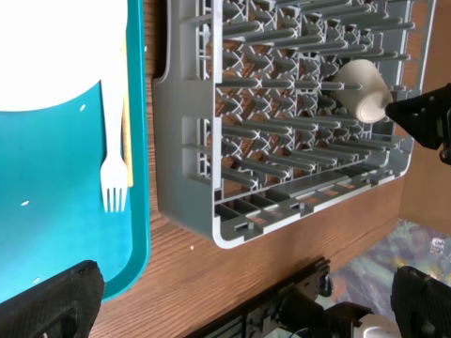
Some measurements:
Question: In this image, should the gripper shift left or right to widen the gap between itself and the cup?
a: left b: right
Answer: a

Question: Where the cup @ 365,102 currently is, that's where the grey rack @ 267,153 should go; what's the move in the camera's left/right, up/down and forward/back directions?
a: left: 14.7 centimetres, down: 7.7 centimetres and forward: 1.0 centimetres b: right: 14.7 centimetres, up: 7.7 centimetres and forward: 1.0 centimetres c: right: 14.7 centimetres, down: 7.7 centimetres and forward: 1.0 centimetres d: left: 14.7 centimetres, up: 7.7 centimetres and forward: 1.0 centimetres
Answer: b

